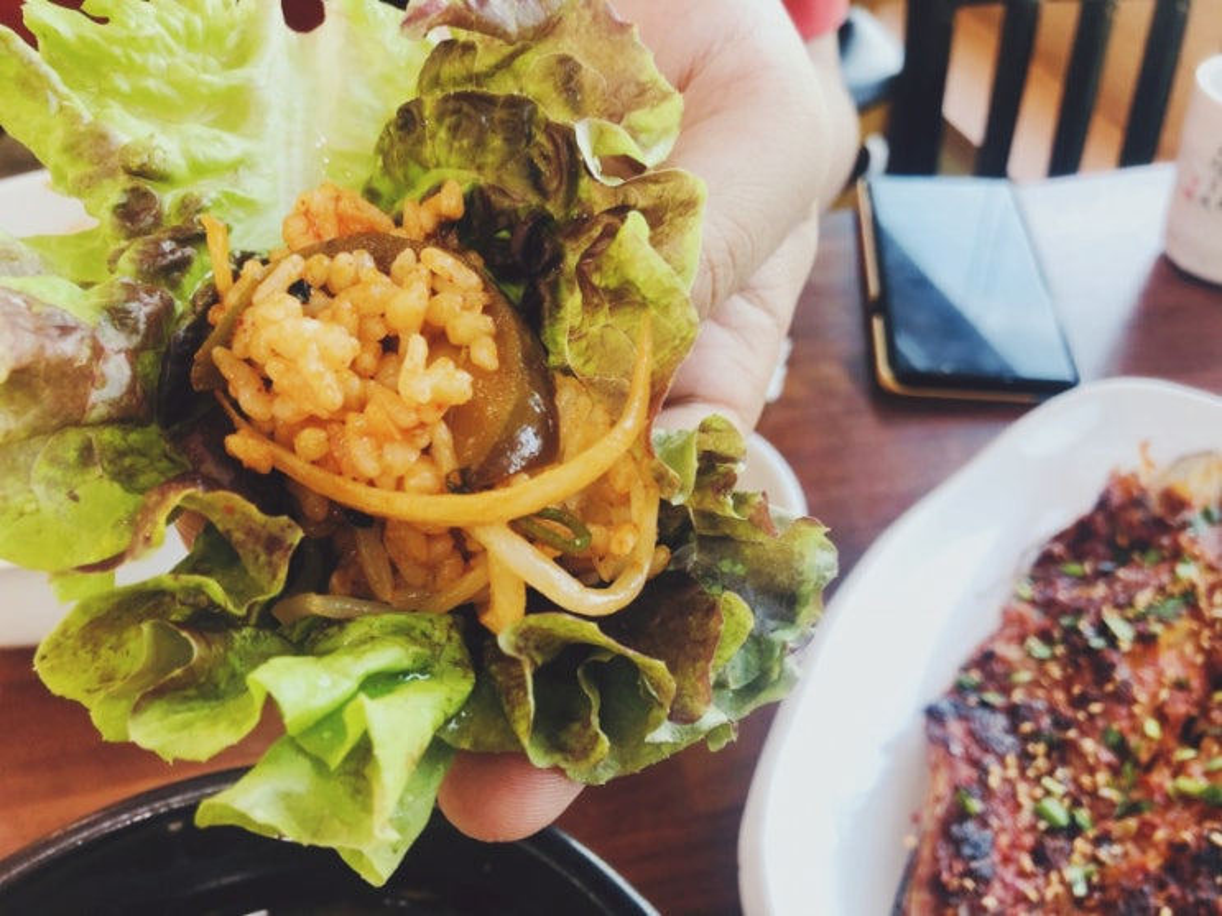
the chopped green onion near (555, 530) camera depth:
32.5 cm
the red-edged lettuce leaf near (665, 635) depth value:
33.1 cm
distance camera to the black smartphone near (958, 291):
56.2 cm
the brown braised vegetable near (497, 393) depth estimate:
32.4 cm
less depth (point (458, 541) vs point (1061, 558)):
point (458, 541)
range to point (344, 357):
31.6 cm
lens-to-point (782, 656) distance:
34.5 cm
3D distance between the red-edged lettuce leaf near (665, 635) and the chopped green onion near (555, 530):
2.9 cm
